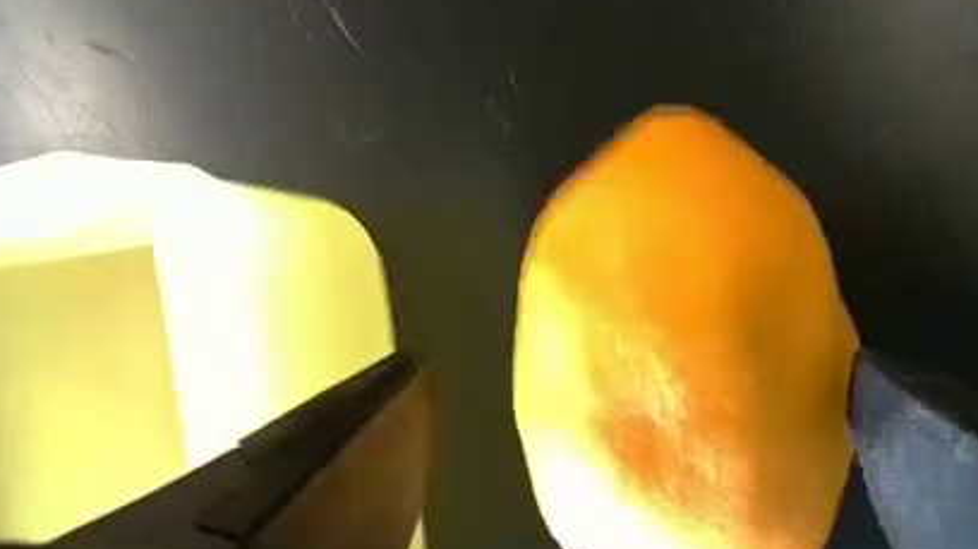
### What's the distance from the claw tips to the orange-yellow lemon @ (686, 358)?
Roughly 0.007 m.

